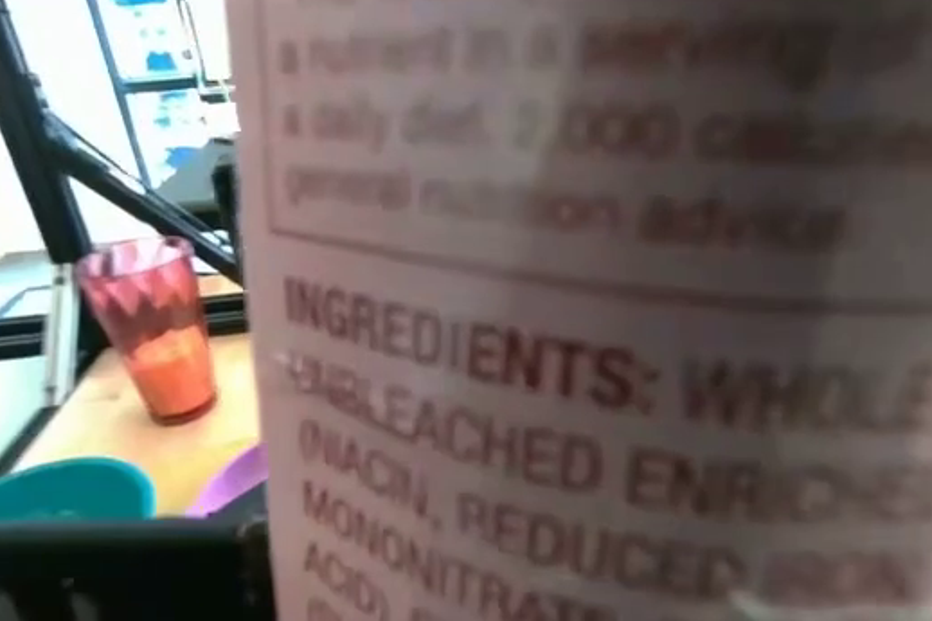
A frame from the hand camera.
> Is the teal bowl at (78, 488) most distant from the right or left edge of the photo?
right
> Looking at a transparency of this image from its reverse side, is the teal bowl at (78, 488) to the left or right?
right
